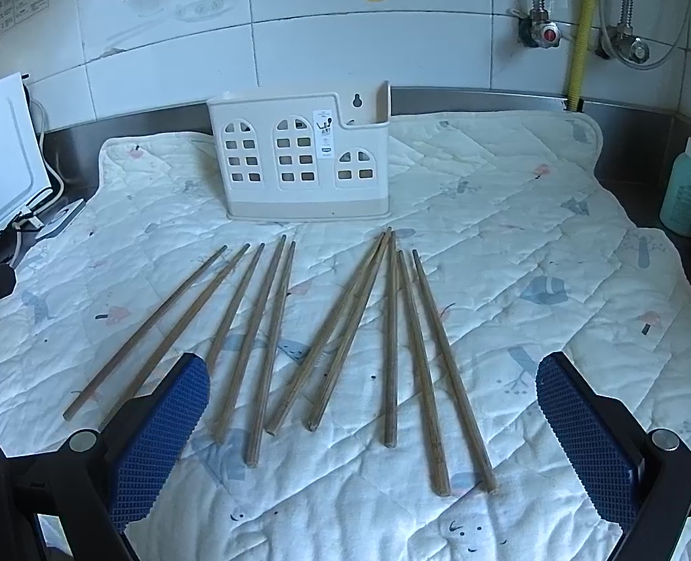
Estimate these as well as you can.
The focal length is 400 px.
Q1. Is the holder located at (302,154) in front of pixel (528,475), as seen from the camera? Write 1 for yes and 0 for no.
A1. 0

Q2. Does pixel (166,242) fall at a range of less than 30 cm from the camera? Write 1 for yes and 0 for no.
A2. 0

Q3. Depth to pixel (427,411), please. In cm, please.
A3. roughly 24.2 cm

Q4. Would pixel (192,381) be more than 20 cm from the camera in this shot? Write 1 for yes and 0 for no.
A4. 0

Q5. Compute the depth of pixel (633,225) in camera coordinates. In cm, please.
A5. roughly 38.8 cm

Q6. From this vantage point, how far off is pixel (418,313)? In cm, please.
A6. roughly 31.7 cm

